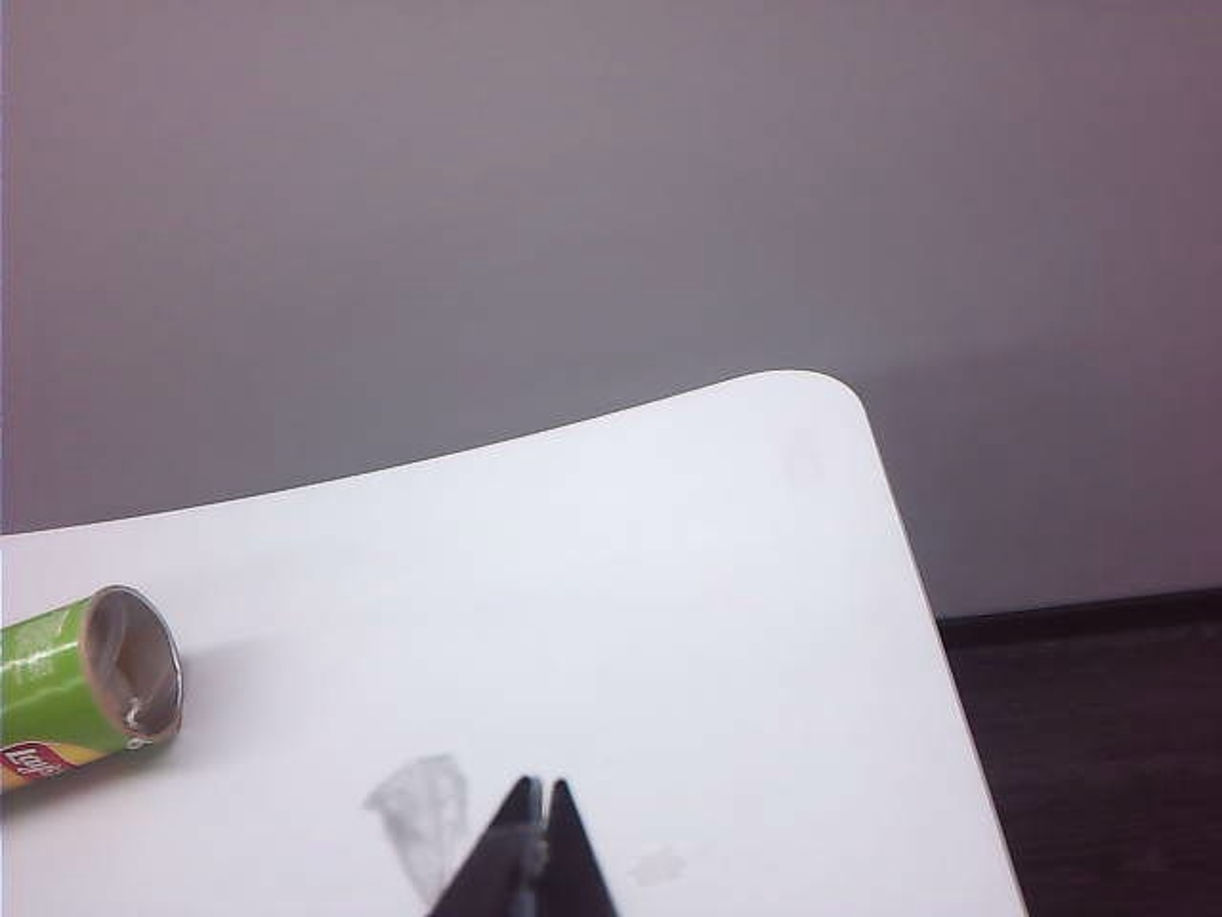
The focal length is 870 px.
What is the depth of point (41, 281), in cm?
78.3
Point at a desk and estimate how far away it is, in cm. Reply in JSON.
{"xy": [669, 575], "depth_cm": 39.2}
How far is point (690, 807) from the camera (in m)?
0.304
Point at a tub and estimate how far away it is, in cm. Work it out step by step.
Location: (67, 705)
Edges: (54, 610), (101, 757)
Size in pixels = sqrt((101 - 54)^2 + (757 - 610)^2) = 154 px
True size ≈ 6.4 cm
Distance from the camera = focal length * true size / size in pixels = 870 * 6.4 / 154 = 36.2 cm
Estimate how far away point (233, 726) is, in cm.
38.3
